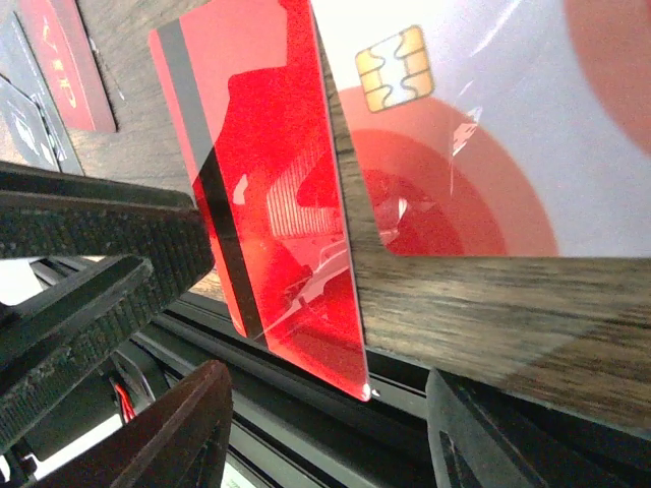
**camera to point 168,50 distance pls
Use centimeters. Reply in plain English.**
Estimated at 9.0 cm.

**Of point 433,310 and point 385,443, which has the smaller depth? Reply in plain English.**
Point 433,310, it seems.

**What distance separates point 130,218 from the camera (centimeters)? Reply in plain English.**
It's roughly 8.3 cm from the lens.

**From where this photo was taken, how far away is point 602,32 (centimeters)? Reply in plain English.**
Roughly 3.8 cm from the viewpoint.

